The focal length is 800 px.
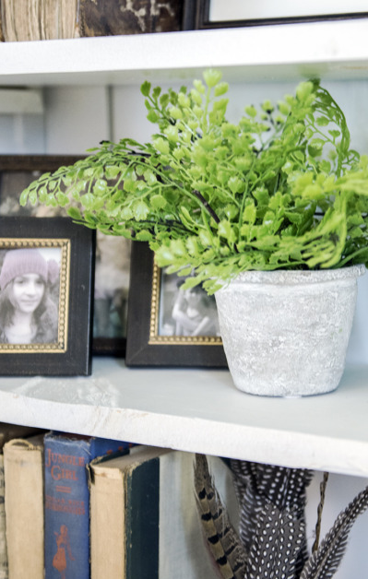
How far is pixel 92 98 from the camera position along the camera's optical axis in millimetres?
1078

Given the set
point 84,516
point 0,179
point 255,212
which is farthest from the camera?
point 0,179

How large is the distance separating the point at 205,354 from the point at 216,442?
19cm

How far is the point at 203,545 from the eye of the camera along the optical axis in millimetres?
875

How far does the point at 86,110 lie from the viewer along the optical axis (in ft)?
3.57

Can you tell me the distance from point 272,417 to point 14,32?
485 mm

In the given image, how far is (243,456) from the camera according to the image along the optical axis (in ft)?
2.26

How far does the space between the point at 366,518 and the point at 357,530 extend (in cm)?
2

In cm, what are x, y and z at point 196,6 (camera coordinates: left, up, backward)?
(-1, 30, -84)

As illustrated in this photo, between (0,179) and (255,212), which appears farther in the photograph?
(0,179)

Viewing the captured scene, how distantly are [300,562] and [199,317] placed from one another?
266 millimetres

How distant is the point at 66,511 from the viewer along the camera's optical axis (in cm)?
81

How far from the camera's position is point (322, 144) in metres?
0.73

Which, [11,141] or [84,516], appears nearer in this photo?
[84,516]

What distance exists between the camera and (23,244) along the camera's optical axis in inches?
35.2

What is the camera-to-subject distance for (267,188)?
0.73m

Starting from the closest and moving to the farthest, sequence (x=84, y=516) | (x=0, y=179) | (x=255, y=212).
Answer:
(x=255, y=212)
(x=84, y=516)
(x=0, y=179)

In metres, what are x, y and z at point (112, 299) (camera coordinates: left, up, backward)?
(0.09, -0.01, -0.98)

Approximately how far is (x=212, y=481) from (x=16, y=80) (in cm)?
48

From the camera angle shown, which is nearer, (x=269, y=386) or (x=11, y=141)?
(x=269, y=386)

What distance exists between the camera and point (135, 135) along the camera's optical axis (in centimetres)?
106

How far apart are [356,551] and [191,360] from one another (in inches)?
12.1

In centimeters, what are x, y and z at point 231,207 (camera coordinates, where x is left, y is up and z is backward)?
(-4, 7, -69)
